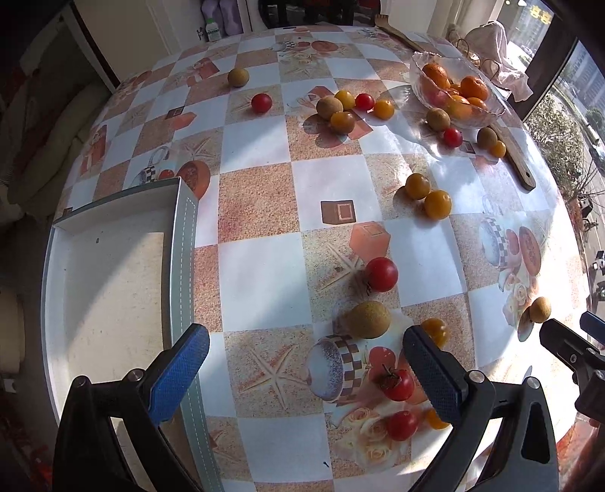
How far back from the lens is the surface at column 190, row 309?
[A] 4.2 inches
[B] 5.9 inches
B
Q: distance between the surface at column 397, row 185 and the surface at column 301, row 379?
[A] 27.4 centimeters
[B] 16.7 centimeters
B
